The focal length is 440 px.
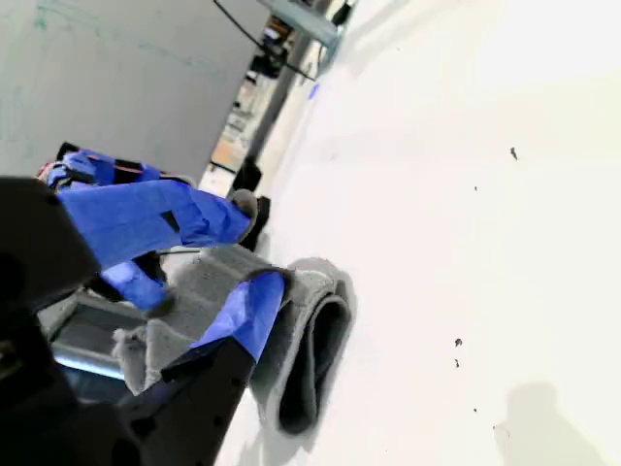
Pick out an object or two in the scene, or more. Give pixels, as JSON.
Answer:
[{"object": "rolled towel", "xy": [315, 335]}]

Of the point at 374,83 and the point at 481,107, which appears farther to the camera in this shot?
the point at 374,83

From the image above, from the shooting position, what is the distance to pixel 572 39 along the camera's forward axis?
0.573ft

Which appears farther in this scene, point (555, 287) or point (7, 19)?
point (7, 19)

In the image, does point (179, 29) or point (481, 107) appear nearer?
point (481, 107)

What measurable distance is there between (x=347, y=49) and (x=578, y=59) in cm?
38.5

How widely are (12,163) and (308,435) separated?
1.217 m

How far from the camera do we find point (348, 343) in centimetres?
25.8

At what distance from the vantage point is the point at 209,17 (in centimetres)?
103.6

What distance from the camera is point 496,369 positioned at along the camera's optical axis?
0.518 feet

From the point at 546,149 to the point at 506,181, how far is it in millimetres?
20

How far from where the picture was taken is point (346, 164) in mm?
374

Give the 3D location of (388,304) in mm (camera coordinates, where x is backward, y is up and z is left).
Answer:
(-234, -38, -40)

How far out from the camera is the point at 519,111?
19.2 centimetres

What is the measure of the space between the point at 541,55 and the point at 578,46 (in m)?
0.019

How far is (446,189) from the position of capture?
0.730 ft

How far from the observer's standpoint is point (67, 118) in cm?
112.2

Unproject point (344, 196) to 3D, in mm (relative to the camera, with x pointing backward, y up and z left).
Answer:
(-352, 29, -25)
